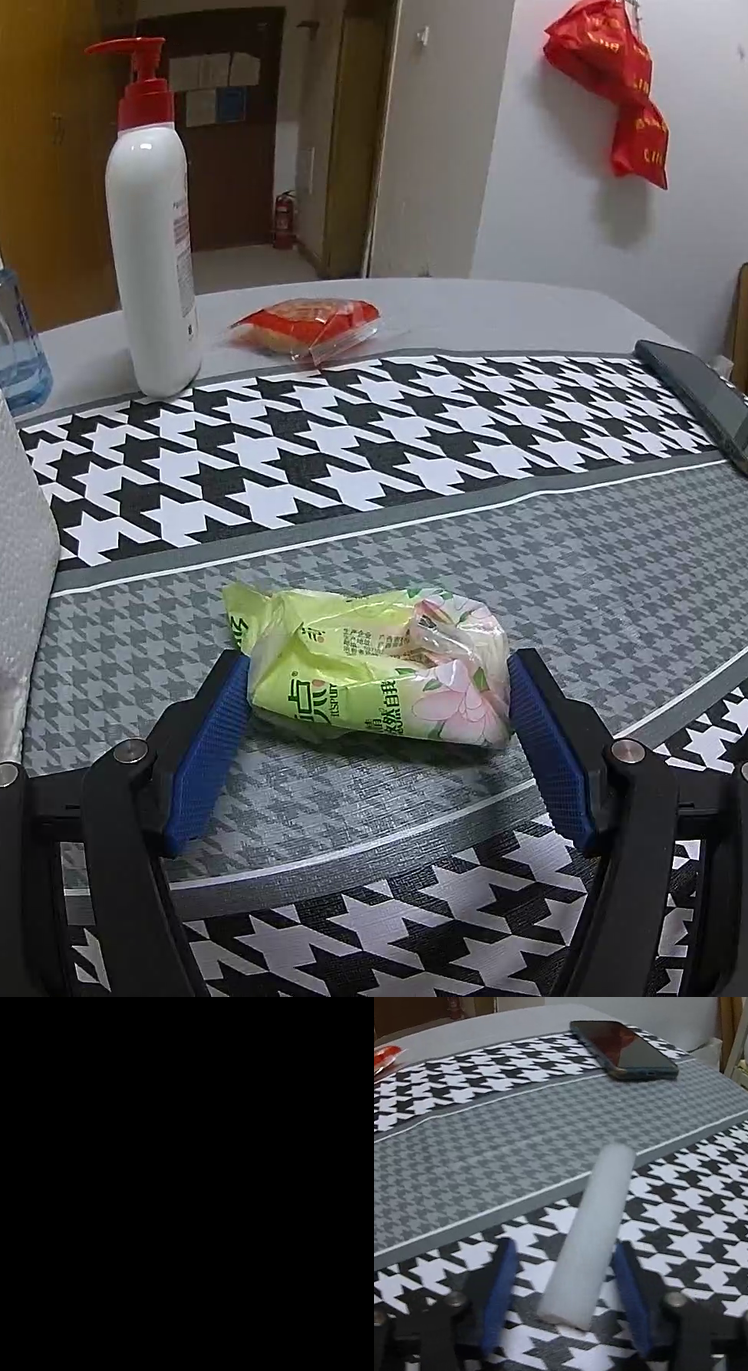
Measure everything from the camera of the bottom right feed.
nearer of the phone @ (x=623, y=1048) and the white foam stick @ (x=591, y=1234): the white foam stick
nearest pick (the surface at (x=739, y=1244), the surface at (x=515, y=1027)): the surface at (x=739, y=1244)
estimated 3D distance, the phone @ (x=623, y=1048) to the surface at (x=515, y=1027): 176mm
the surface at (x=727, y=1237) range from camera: 137mm
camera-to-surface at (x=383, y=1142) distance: 185mm
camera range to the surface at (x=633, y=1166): 171mm
